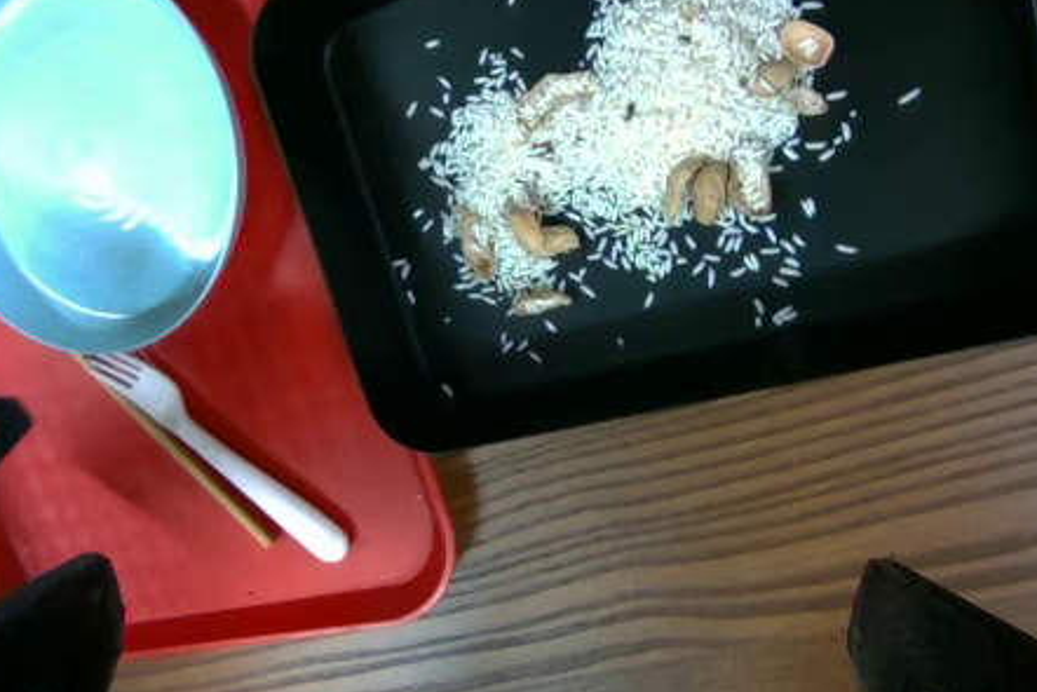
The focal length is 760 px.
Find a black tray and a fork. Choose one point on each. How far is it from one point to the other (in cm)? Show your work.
Black tray: pixel (995, 191), depth ≈ 25.9 cm
Fork: pixel (125, 374), depth ≈ 38.0 cm
Offset across the image ≈ 36.3 cm
Depth offset = 38.0 - 25.9 = 12.1 cm
Total distance = √(offset across the image² + depth offset²) = √(36.3² + 12.1²) = 38.3 cm
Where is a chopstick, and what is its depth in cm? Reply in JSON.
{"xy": [160, 435], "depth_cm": 38.2}
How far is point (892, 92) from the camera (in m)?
0.261
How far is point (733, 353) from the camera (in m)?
0.294
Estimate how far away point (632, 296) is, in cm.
30.3
